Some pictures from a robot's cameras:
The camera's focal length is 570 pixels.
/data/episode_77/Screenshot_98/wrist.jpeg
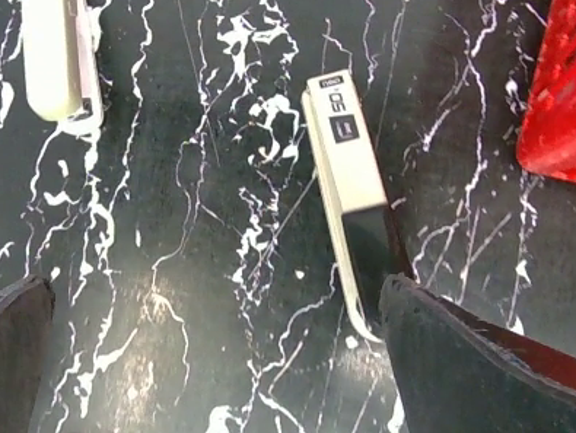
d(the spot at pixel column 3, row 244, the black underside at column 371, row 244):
0.24m
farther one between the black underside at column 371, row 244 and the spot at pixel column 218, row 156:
the spot at pixel column 218, row 156
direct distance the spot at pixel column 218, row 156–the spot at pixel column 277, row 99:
0.05m
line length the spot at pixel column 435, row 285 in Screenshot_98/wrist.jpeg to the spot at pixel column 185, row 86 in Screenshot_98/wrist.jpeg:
0.19m
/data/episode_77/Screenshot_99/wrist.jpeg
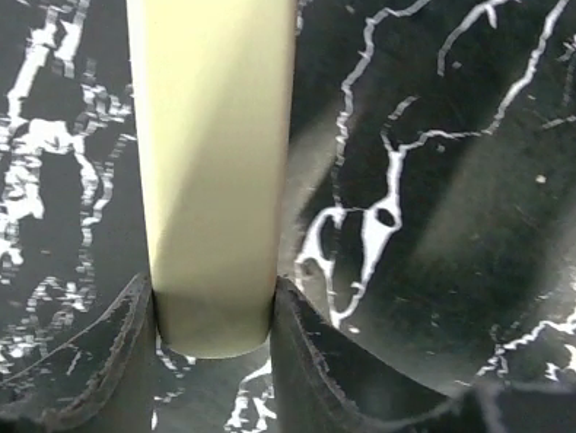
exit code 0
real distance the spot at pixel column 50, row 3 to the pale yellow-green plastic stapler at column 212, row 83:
0.17m
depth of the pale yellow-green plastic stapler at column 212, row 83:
0.10m
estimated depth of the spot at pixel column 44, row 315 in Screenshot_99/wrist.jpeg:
0.24m
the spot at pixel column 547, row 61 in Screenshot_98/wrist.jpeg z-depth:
0.29m
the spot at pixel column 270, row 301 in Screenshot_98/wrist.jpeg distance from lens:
0.34m
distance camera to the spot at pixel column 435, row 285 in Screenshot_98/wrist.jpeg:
0.34m
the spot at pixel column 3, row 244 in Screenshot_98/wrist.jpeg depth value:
0.36m
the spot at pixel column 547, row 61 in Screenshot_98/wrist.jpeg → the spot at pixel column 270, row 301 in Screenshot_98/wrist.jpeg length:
0.19m
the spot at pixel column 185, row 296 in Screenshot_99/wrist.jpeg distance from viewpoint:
0.12m
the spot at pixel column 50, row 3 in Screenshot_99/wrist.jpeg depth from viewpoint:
0.23m
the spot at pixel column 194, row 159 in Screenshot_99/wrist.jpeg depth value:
0.10m
